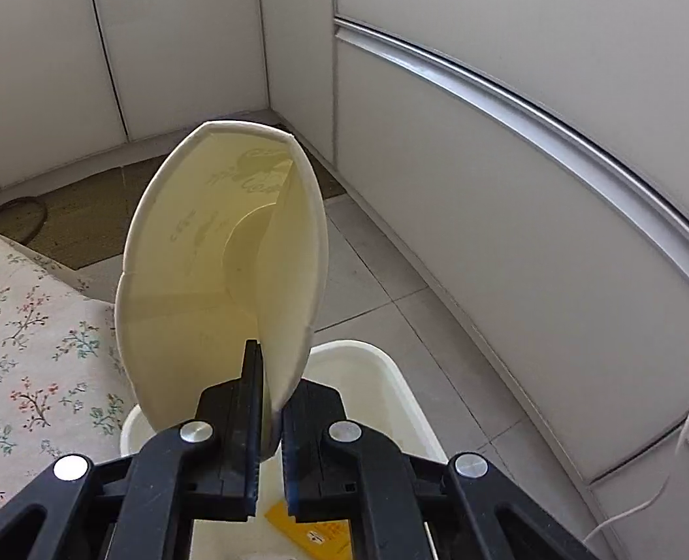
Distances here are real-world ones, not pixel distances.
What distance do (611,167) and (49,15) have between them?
3.406ft

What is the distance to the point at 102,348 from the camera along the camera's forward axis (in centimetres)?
32.5

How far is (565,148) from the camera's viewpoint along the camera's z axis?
33.2cm

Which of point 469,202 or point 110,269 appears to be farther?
point 110,269

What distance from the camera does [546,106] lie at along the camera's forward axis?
0.330 m

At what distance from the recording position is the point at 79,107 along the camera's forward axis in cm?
76.1

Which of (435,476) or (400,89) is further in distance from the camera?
(400,89)

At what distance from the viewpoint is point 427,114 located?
49.8 cm

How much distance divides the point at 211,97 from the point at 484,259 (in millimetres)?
814

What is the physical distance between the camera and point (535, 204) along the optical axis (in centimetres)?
39.3

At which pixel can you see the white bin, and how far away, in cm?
[383, 366], 32.3 cm

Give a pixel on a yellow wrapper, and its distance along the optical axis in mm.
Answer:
(317, 536), 419 mm

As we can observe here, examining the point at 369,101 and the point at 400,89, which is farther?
the point at 369,101

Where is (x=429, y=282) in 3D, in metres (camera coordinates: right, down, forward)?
(0.152, 0.006, 0.710)

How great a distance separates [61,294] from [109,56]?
703 mm

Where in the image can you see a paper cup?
(213, 268)

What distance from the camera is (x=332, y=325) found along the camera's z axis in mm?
669

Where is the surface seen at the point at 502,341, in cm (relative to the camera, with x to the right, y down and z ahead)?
(21.8, 8.4, 51.7)

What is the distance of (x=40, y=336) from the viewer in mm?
308

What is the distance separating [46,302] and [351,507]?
410mm
